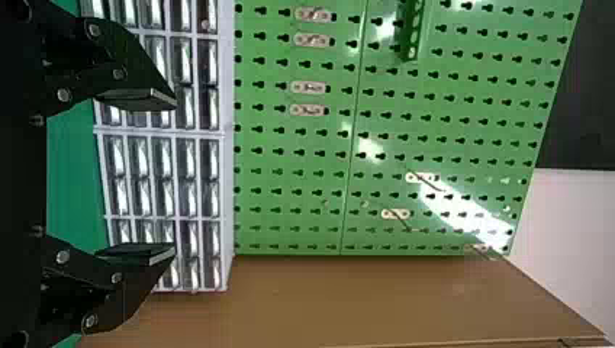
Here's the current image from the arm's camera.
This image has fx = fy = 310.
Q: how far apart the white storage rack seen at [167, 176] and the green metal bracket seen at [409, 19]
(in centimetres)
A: 60.5 cm.
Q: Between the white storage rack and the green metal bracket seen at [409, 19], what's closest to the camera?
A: The white storage rack.
